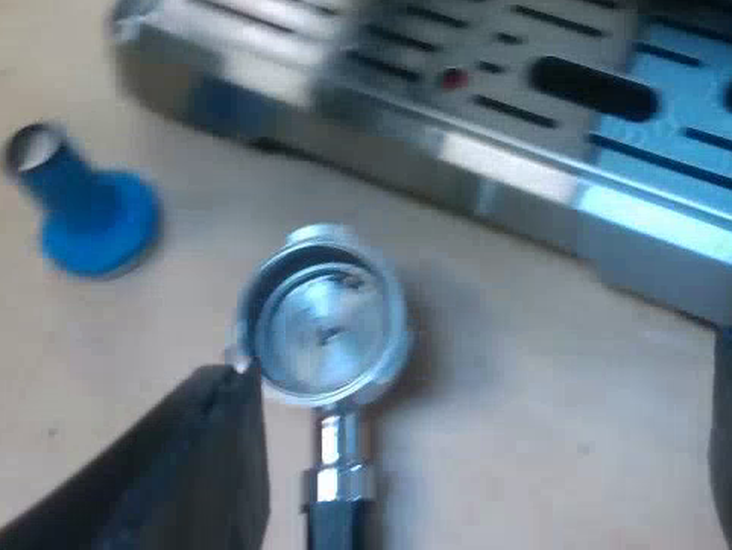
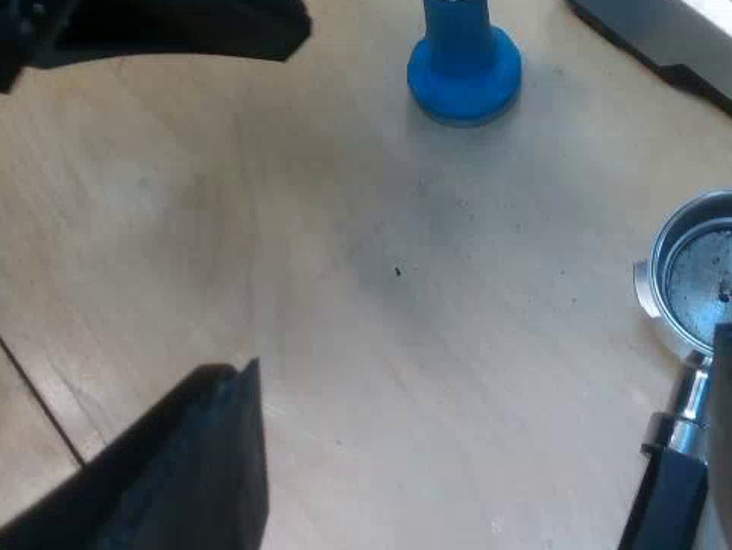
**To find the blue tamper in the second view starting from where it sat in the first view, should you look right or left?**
right

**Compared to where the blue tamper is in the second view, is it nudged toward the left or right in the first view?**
left

